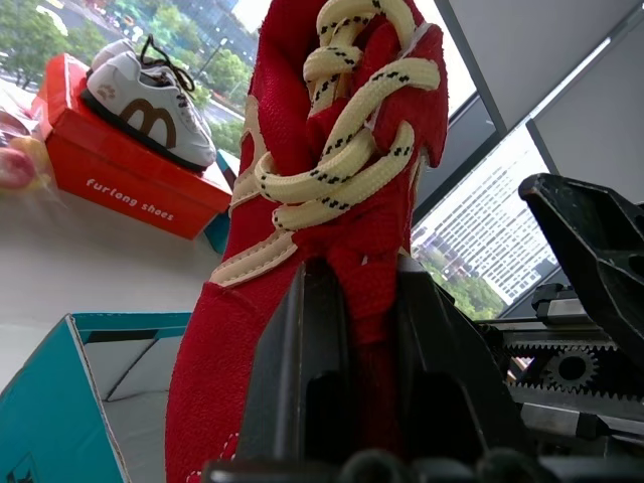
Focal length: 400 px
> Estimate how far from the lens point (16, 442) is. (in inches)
about 8 in
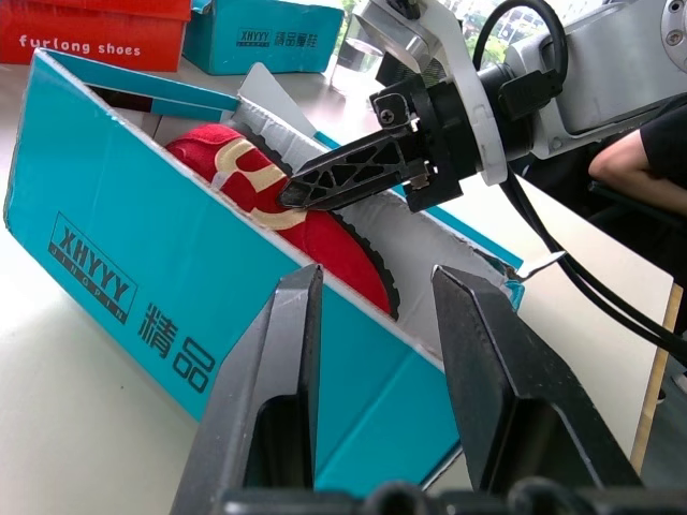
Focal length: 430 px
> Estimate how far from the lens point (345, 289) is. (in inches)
about 5 in
